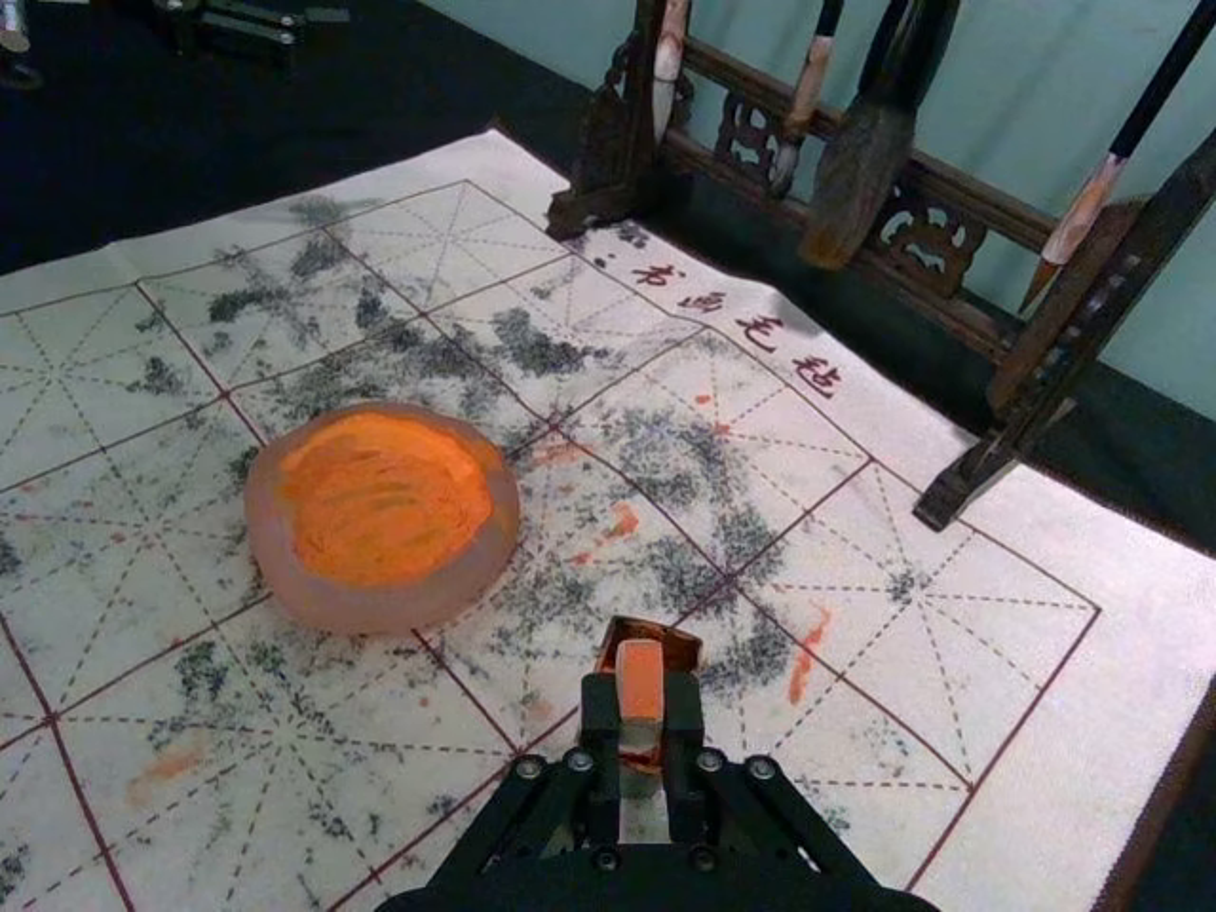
1. Please work out how wide the round orange-ink dish is. I need it in m. A rough figure will do.
0.09 m.
